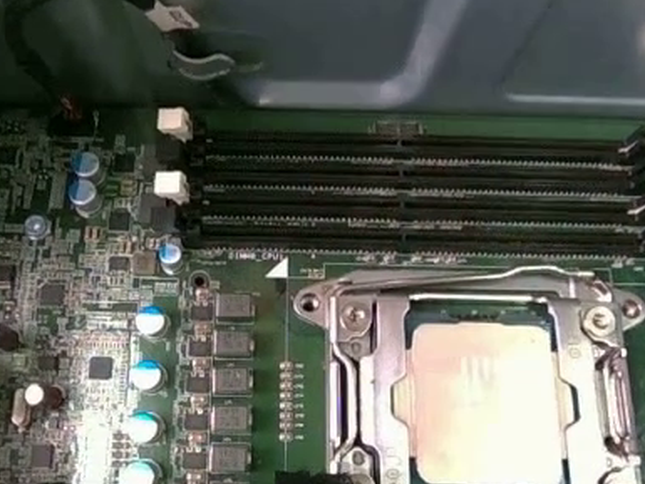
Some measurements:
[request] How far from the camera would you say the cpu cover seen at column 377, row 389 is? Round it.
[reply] approx. 18 cm
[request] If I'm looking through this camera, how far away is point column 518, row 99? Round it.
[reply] approx. 21 cm
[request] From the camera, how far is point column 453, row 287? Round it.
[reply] approx. 20 cm
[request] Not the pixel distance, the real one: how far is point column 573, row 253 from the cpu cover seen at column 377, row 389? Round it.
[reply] approx. 7 cm
